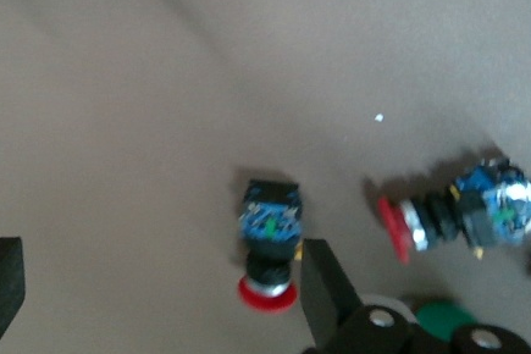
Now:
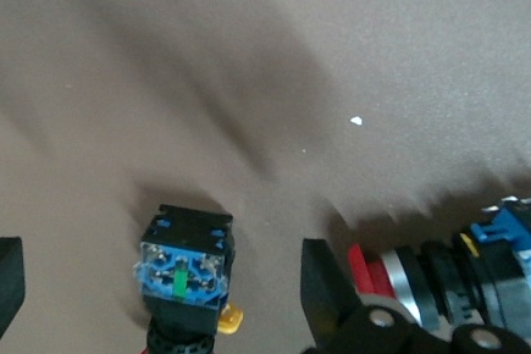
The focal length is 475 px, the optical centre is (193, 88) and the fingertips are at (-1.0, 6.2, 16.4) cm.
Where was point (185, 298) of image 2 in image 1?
[273, 237]
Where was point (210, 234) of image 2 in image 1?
[287, 196]
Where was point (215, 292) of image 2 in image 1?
[293, 232]
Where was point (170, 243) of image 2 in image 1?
[264, 201]
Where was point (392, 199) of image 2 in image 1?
[405, 166]
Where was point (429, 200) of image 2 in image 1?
[429, 166]
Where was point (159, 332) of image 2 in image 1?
[257, 260]
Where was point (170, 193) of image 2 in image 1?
[256, 171]
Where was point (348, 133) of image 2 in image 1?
[373, 126]
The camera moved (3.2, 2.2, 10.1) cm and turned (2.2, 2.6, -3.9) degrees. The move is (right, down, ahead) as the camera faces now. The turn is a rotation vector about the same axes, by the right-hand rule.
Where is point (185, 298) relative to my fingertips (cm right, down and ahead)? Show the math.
Match in image 1: (273, 237)
Lens distortion: small
Without the rotation = (273, 237) rotated by (-2.2, -2.6, 3.9) degrees = (241, 261)
Disparity in x = 241 - 185 = 56 px
Pixels from centre = 241 - 193 = 48 px
Depth = (focal length * move right - pixels from centre * move ahead) / disparity = (475 * 3.2 - 48 * 10.1) / 56 = (1520 - 484.8) / 56 = 1035.2 / 56 = 18.5 cm
Right of the camera = (x - centre x) * depth / focal length = (185 - 193) * 18.5 / 475 = -0.3 cm
Down from the camera = (y - centre y) * depth / focal length = (298 - 88) * 18.5 / 475 = 8.2 cm
Offset = (right, down, depth) - fingertips = (-0.3, 8.2, 18.5) - (-1.0, 6.2, 16.4) = (0.7, 2.0, 2.1) cm
Between the fingers? no
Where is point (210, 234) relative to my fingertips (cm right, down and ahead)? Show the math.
Match in image 1: (287, 196)
Lens distortion: small
Without the rotation = (287, 196) rotated by (-2.2, -2.6, 3.9) degrees = (257, 220)
Disparity in x = 257 - 210 = 47 px
Pixels from centre = 257 - 193 = 64 px
Depth = (focal length * move right - pixels from centre * move ahead) / disparity = (475 * 3.2 - 64 * 10.1) / 47 = (1520 - 646.4) / 47 = 873.6 / 47 = 18.6 cm
Right of the camera = (x - centre x) * depth / focal length = (210 - 193) * 18.6 / 475 = 0.7 cm
Down from the camera = (y - centre y) * depth / focal length = (234 - 88) * 18.6 / 475 = 5.7 cm
Offset = (right, down, depth) - fingertips = (0.7, 5.7, 18.6) - (-1.0, 6.2, 16.4) = (1.7, -0.5, 2.2) cm
Between the fingers? no
